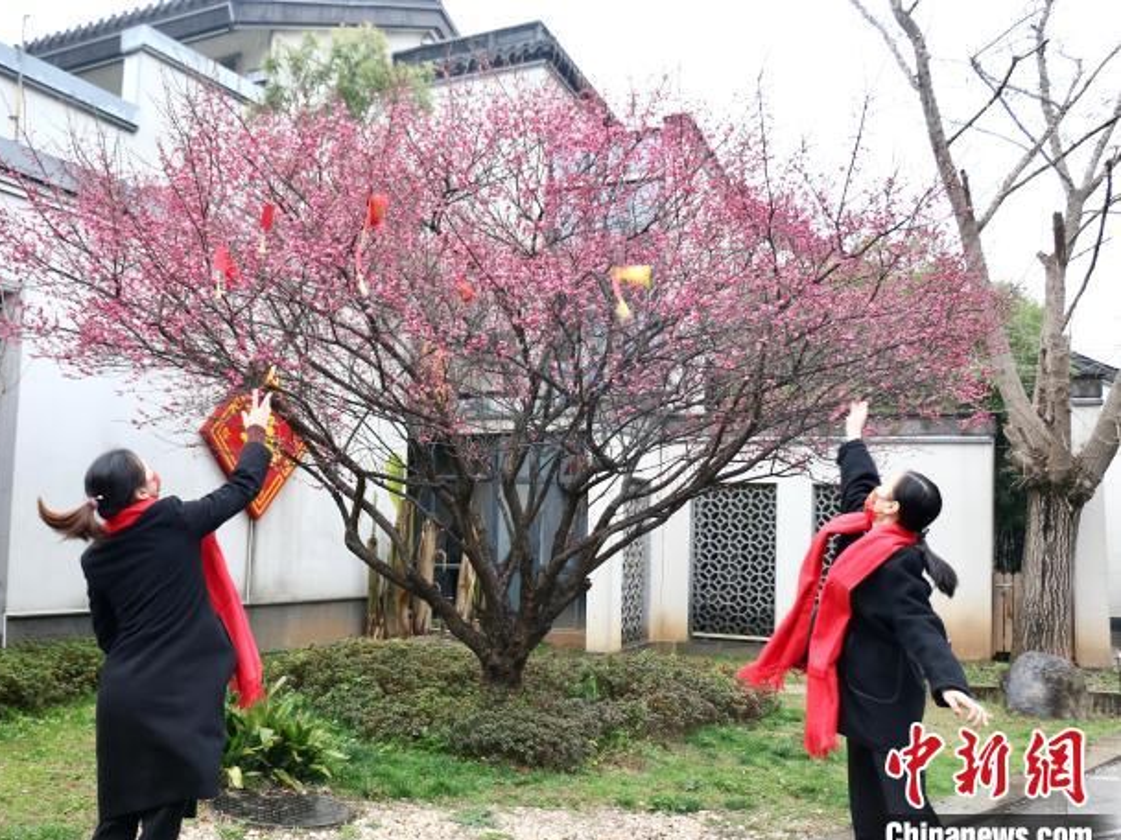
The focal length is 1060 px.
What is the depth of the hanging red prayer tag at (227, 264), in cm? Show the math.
Endpoints: (216, 247), (233, 283)
Actual size ≈ 21.4 cm
Size in pixels = sqrt((233 - 216)^2 + (283 - 247)^2) = 40 px
Depth = focal length * actual size / size in pixels = 1060 * 21.4 / 40 = 567.1 cm
